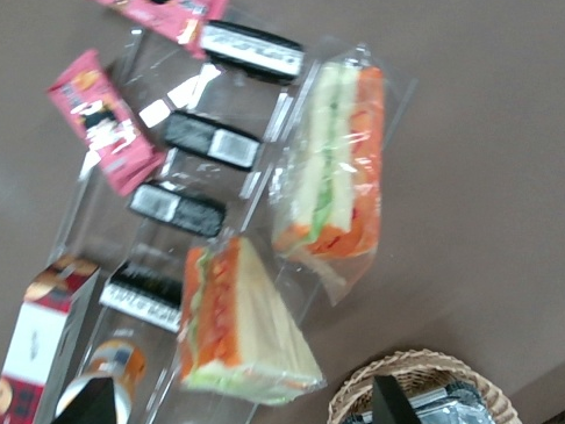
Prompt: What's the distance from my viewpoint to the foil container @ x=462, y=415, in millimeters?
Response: roughly 455 mm

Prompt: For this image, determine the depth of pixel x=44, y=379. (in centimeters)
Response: roughly 40.0 cm

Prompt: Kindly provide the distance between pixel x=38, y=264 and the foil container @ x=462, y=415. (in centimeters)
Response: roughly 48.4 cm

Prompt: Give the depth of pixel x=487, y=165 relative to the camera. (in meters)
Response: roughly 0.498 m

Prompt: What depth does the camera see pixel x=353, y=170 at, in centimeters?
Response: roughly 27.0 cm

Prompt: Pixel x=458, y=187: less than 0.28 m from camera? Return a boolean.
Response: false

